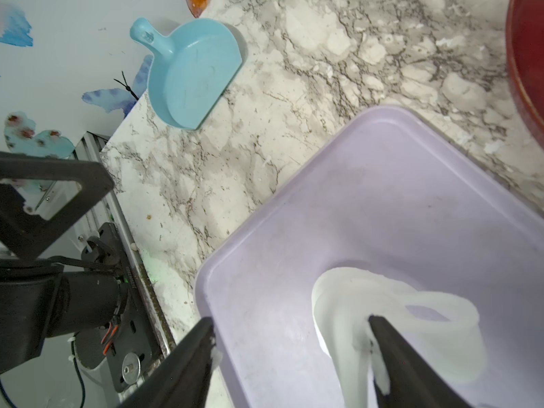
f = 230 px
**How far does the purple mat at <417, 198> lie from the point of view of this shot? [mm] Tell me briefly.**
The purple mat at <417, 198> is at a depth of 180mm.

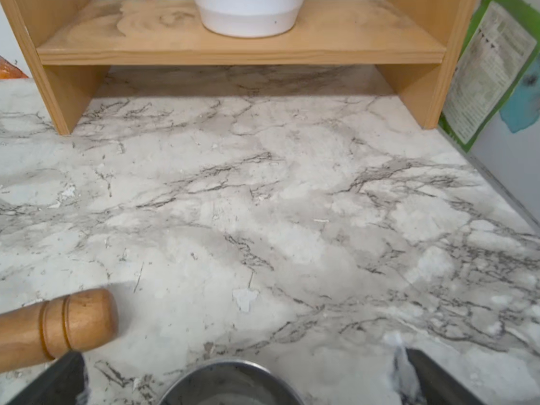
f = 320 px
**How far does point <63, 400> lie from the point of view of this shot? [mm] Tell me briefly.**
Point <63, 400> is at a depth of 81mm.

